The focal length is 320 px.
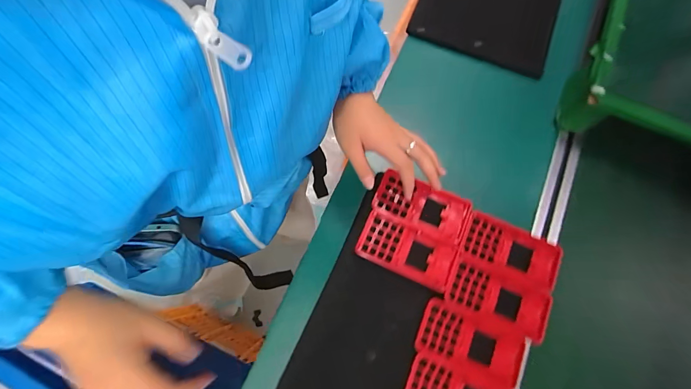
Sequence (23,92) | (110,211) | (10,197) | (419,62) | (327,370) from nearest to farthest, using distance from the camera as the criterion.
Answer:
(23,92), (10,197), (110,211), (327,370), (419,62)

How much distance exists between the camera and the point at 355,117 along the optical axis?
1.223ft

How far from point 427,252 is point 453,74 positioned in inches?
22.30

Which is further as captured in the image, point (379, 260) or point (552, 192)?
point (552, 192)

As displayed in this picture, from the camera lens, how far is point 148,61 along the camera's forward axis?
0.434 feet

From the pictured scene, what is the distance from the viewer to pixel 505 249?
41.9 centimetres

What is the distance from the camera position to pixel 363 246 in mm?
420

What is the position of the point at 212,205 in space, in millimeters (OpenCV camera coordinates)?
(-102, 9, 245)

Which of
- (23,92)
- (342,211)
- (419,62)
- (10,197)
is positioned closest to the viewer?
(23,92)

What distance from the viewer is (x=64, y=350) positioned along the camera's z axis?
0.274m

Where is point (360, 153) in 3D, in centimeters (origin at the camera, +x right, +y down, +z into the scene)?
(1.7, -4.8, 37.8)

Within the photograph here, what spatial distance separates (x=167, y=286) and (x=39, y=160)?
10.29 inches

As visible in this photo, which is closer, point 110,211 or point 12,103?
point 12,103

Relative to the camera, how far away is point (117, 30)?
4.75 inches

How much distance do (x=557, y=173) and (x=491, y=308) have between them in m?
0.258

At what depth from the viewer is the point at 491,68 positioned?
0.709 metres

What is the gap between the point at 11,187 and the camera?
0.465 ft

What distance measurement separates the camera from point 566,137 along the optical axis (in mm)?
522

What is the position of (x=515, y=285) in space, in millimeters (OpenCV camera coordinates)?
(213, 114, 403)

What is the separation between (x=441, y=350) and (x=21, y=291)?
0.402 metres

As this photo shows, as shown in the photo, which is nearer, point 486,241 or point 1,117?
point 1,117

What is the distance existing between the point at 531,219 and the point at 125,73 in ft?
1.785

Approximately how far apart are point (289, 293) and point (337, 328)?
0.089m
